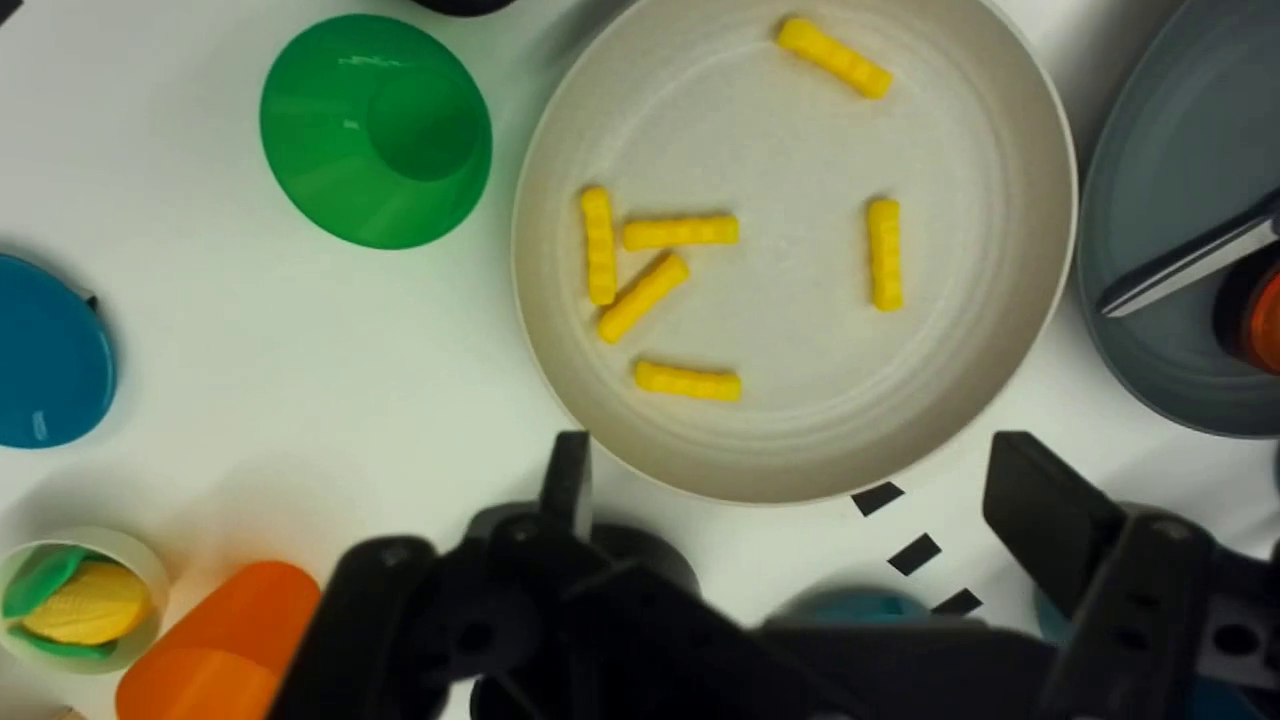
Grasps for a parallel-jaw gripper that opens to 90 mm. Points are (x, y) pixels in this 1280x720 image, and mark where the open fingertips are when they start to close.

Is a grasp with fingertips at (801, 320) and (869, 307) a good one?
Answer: No

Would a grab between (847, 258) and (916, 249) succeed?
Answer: Yes

